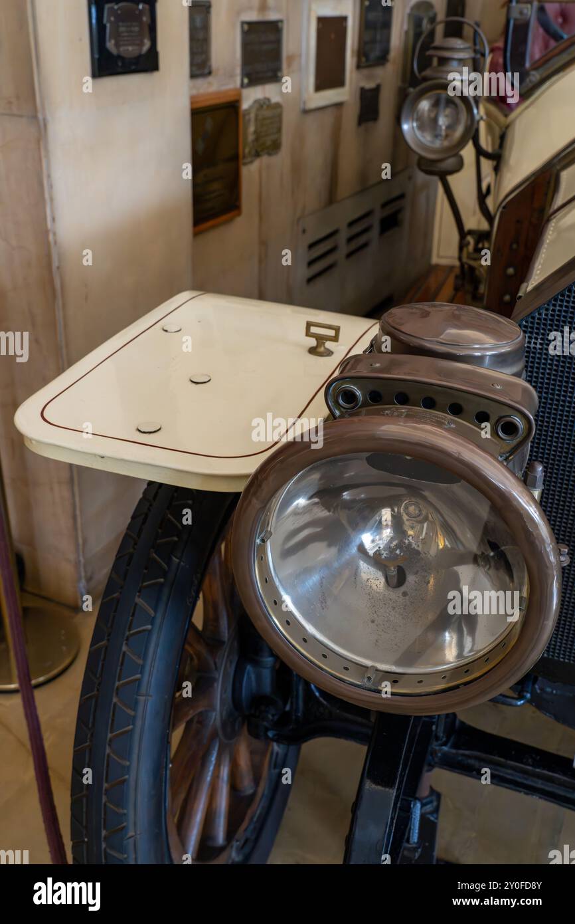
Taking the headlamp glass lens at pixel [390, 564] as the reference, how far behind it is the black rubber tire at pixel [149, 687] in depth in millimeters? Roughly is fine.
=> about 204 mm
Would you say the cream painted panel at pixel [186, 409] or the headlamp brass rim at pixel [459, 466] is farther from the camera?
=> the cream painted panel
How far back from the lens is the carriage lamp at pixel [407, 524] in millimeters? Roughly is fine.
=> about 1097 mm
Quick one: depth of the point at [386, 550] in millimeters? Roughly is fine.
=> about 1096 mm
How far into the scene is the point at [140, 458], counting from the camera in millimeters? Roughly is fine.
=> about 1164 mm
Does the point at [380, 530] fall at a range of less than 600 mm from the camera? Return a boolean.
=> false
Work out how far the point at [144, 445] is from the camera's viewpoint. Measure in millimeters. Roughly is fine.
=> about 1184 mm
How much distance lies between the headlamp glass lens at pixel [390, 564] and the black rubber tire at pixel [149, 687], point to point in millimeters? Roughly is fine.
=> about 331 mm
